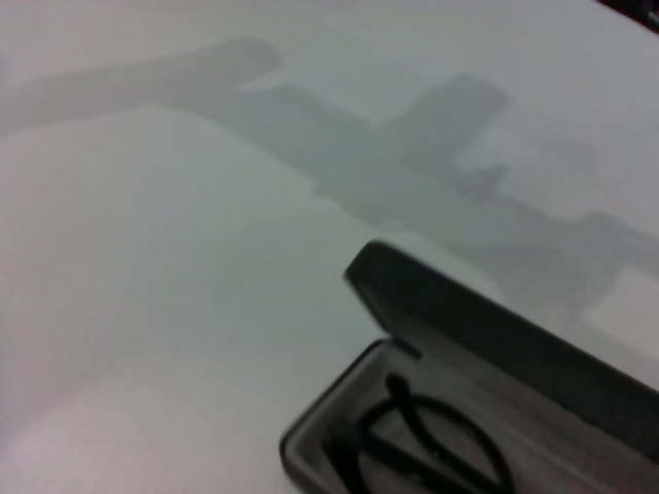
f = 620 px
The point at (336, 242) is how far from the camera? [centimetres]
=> 29.3 cm, roughly.
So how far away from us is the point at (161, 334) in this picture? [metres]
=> Around 0.259 m.
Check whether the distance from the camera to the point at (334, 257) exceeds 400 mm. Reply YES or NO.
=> NO
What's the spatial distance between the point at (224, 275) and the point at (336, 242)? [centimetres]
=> It's about 5.4 cm.
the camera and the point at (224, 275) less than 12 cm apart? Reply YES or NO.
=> NO
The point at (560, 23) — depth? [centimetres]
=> 43.1 cm, roughly.
